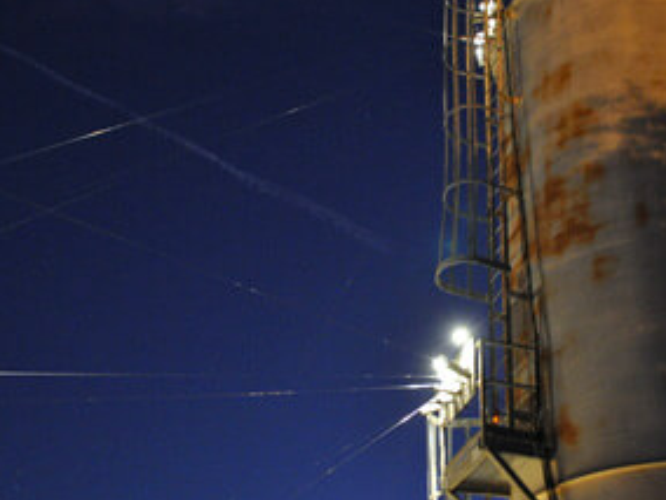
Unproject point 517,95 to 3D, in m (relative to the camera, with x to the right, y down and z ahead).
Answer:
(3.35, -2.82, 17.69)

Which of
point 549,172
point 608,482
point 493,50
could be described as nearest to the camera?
point 608,482

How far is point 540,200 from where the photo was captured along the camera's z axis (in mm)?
16103

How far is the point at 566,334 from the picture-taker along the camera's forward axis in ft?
48.5

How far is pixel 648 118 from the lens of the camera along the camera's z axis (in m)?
15.3

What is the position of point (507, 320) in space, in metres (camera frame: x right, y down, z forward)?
(2.96, 1.19, 16.39)

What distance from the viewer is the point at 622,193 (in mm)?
14862

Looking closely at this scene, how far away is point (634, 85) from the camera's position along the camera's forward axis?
15.7 m

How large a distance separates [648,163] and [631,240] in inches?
53.2

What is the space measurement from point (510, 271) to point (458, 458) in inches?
133

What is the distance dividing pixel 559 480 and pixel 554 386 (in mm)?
1463

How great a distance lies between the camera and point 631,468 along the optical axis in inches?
515

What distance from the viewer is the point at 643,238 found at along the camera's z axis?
1441cm

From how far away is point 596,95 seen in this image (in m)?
15.9

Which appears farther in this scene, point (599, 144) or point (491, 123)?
point (491, 123)

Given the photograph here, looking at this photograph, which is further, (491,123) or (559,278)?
(491,123)

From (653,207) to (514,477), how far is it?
4.61 meters

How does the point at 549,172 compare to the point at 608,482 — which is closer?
the point at 608,482

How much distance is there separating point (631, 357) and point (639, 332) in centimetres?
40

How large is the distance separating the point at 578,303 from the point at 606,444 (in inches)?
90.4

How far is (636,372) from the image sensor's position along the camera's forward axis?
13635 millimetres

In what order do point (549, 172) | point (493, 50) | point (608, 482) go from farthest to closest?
point (493, 50)
point (549, 172)
point (608, 482)

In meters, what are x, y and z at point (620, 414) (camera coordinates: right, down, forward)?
(4.09, 2.34, 13.53)
